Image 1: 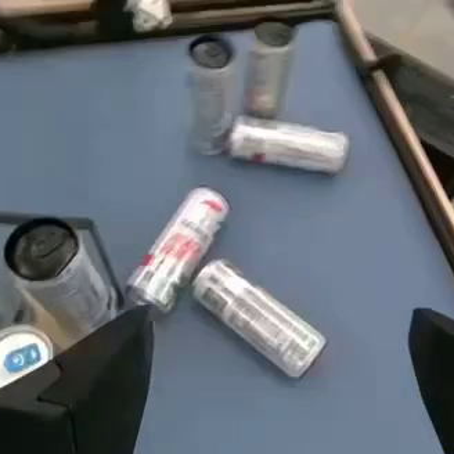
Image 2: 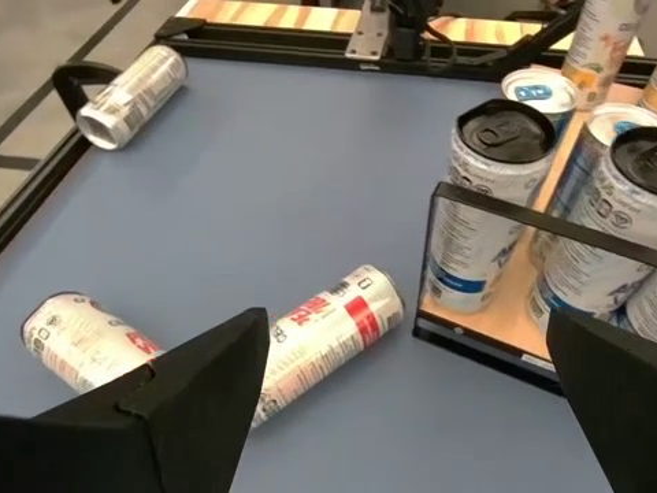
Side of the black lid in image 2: right.
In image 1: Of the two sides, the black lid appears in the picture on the left.
